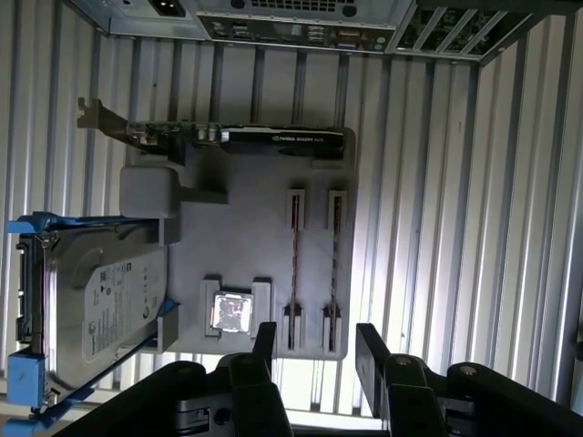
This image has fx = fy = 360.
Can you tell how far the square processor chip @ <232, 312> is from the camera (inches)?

12.8 in

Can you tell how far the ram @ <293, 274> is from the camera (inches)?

12.9 in

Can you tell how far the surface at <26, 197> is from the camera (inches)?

13.7 in

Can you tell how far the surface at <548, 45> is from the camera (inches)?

12.7 in

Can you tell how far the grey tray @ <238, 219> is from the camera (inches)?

13.0 in

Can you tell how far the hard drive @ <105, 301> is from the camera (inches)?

9.4 in

